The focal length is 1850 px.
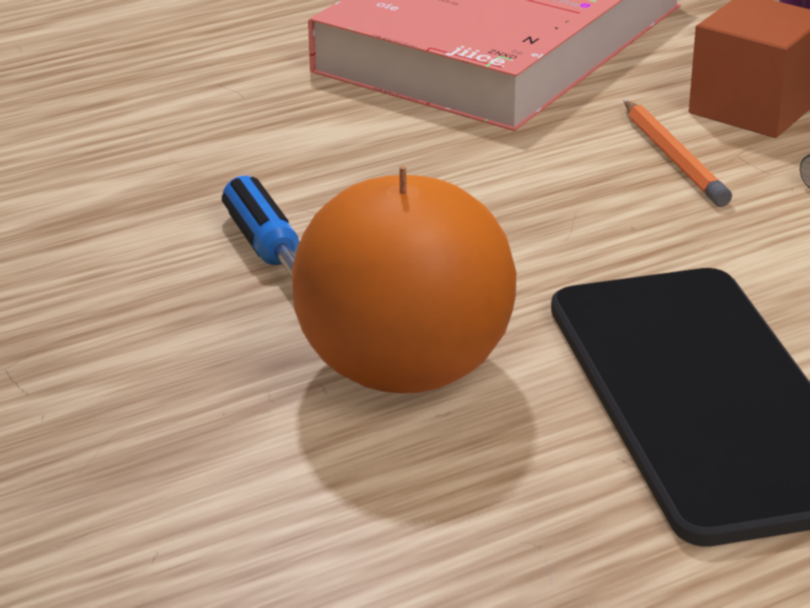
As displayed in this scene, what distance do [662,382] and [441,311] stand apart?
9.2cm

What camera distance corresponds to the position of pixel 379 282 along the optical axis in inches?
25.09

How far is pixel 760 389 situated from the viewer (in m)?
0.670

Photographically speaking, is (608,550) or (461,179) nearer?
(608,550)

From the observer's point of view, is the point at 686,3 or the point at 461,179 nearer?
the point at 461,179

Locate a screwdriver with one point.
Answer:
[261,221]

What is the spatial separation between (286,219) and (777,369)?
8.29 inches

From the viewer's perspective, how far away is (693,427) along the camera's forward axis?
2.135 ft

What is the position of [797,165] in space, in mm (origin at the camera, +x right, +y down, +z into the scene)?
(177, -63, 831)

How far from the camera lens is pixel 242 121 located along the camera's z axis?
2.862 ft

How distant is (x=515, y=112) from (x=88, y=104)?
0.206 m

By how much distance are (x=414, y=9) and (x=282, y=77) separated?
0.073 meters

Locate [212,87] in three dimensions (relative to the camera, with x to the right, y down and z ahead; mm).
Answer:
(-94, -106, 903)

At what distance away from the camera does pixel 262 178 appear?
0.825 metres

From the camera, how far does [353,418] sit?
671 mm

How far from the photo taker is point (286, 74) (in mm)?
915

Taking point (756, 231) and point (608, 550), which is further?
point (756, 231)

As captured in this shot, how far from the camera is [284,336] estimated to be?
2.352 feet
